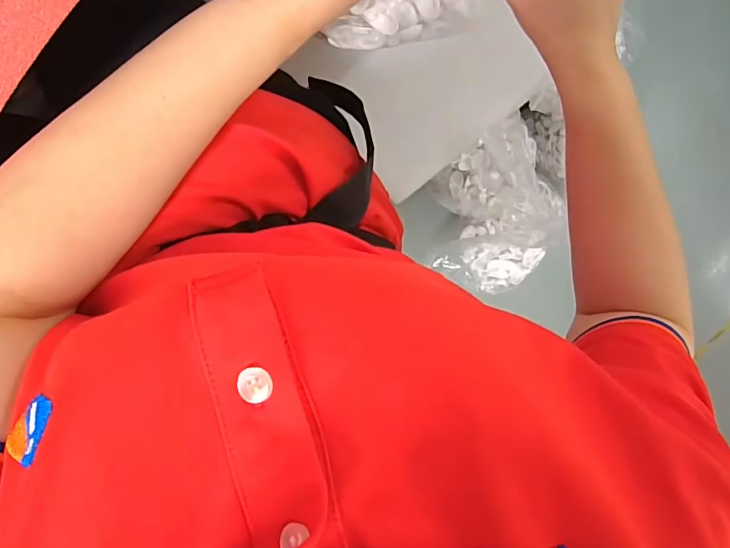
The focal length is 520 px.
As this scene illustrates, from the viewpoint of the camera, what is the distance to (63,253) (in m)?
0.198

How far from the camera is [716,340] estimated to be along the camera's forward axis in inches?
67.21

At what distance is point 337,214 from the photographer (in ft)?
1.033

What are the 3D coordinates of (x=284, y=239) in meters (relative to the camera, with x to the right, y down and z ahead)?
(-0.040, -0.017, 0.260)

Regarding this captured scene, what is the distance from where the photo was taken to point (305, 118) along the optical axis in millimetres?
353

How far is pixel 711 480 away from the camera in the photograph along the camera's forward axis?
6.93 inches

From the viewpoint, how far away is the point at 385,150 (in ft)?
2.354

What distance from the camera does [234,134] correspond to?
29.3 cm

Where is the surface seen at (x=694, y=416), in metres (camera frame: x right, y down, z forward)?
(0.163, 0.066, 0.211)

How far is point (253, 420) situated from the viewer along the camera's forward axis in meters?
0.159

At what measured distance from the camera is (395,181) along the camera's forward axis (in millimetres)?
752

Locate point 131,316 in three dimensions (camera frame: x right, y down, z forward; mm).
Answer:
(-79, 14, 164)
